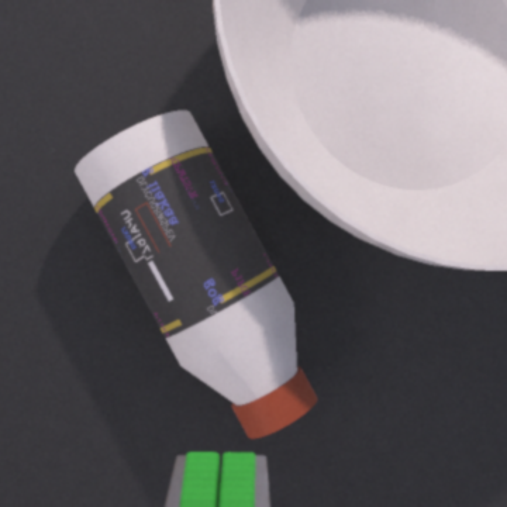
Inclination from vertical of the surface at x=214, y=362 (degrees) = 47
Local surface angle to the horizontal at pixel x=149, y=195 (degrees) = 13
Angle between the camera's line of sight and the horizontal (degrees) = 82
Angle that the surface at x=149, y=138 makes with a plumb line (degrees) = 80
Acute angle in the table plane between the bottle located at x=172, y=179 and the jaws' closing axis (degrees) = 61
